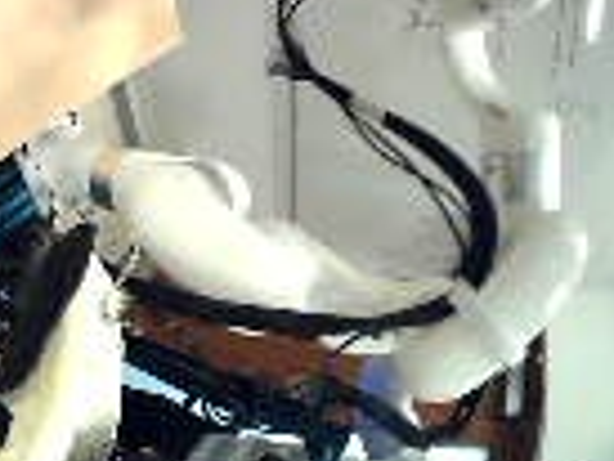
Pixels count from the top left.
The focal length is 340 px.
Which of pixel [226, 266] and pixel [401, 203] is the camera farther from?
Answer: Pixel [401, 203].
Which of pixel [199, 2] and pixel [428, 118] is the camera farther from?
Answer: Pixel [428, 118].
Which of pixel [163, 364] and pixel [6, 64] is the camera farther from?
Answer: Pixel [163, 364].
